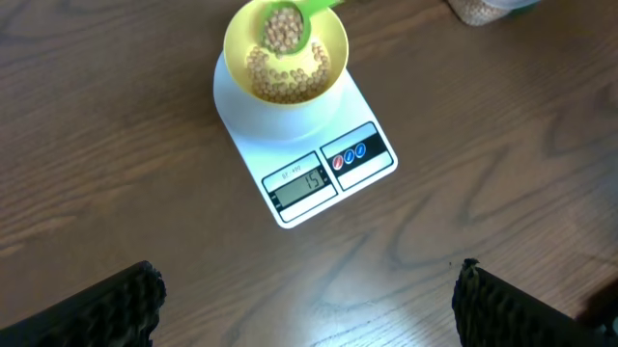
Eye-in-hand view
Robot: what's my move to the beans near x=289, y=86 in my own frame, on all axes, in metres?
0.023 metres to the left, 0.010 metres up and 0.266 metres forward.
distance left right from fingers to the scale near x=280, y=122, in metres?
Approximately 0.032 metres to the left.
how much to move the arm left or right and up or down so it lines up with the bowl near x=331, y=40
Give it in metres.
Adjust 0.021 metres to the right and 0.053 metres up.
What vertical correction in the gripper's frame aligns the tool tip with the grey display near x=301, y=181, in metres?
The TCP, moving up or down in gripper coordinates to center on the grey display near x=301, y=181, needs to go 0.086 metres down.
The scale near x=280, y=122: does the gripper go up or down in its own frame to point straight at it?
In the gripper's own frame, the vertical direction toward the scale near x=280, y=122 is down.
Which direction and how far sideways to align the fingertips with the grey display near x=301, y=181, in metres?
Just about 0.010 metres to the left.
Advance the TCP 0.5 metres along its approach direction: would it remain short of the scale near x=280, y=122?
nope
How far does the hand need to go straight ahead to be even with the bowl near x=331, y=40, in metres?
The bowl near x=331, y=40 is 0.284 metres ahead.
